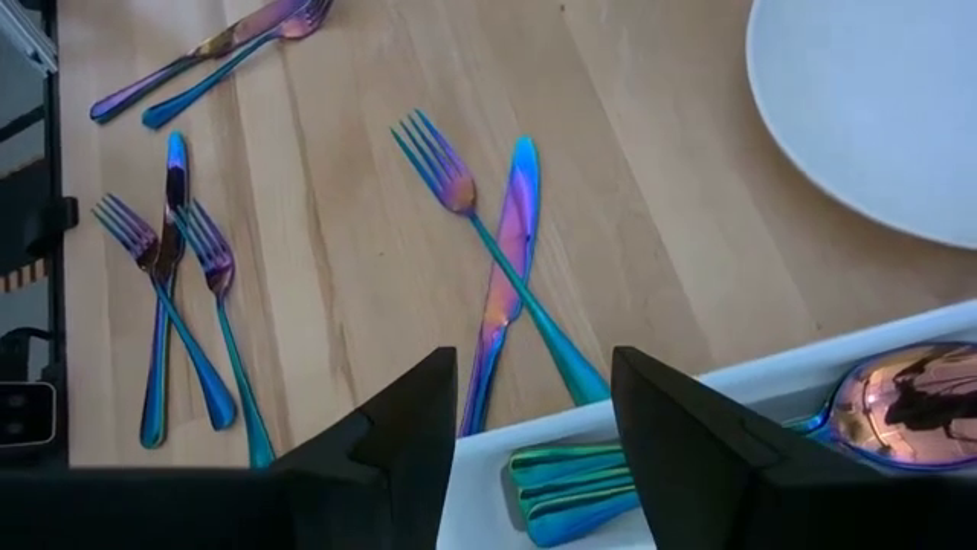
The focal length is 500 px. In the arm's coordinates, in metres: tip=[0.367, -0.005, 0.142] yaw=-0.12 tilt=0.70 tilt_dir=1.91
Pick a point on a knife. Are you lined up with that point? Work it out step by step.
Knife: at (521, 205)
Spot straight below the gripper: (618, 389)
Error right in the picture ≈ -0.046 m
Error up in the picture ≈ 0.101 m
Picture right, in the arm's axes = (cos(yaw), sin(yaw)) = (cos(-0.12), sin(-0.12)) = (0.993, -0.120)
Picture up, in the arm's axes = (-sin(yaw), cos(yaw)) = (0.120, 0.993)
Move = error right × picture right + error up × picture up = -0.046 × (0.993, -0.120) + 0.101 × (0.120, 0.993) = (-0.034, 0.106) m
Target = tip + move = (0.367, -0.005) + (-0.034, 0.106) = (0.333, 0.101) m
Length of the move = √((-0.034)² + 0.106²) = 0.111 m
Lined up (within 0.02 m)? 0.111 ≥ 0.02, so no
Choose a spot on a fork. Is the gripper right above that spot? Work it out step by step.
Fork: at (130, 229)
Spot straight below the gripper: (618, 389)
Error right in the picture ≈ -0.351 m
Error up in the picture ≈ 0.120 m
Picture right, in the arm's axes = (cos(yaw), sin(yaw)) = (cos(-0.12), sin(-0.12)) = (0.993, -0.120)
Picture up, in the arm's axes = (-sin(yaw), cos(yaw)) = (0.120, 0.993)
Move = error right × picture right + error up × picture up = -0.351 × (0.993, -0.120) + 0.120 × (0.120, 0.993) = (-0.334, 0.161) m
Target = tip + move = (0.367, -0.005) + (-0.334, 0.161) = (0.033, 0.156) m
Length of the move = √((-0.334)² + 0.161²) = 0.371 m
Lined up (within 0.02 m)? 0.371 ≥ 0.02, so no
